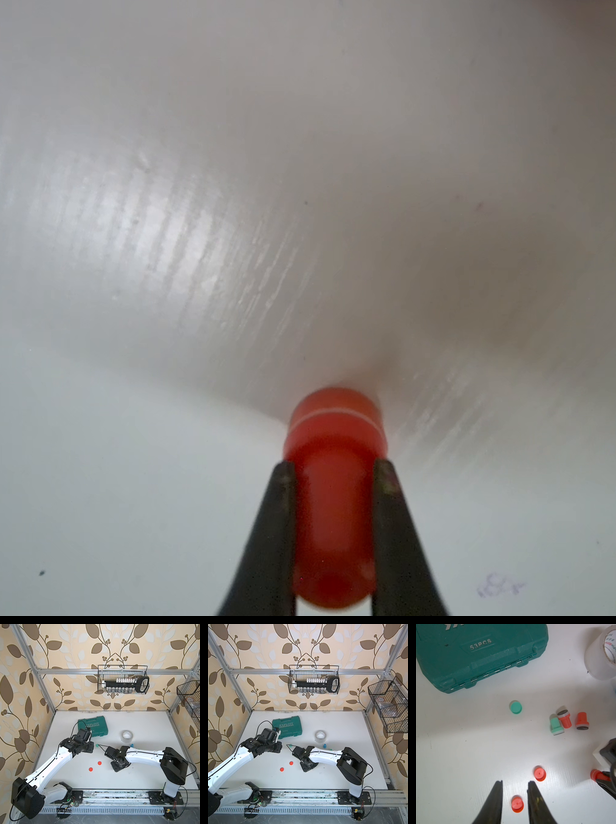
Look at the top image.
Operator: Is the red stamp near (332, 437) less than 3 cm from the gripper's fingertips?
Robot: Yep.
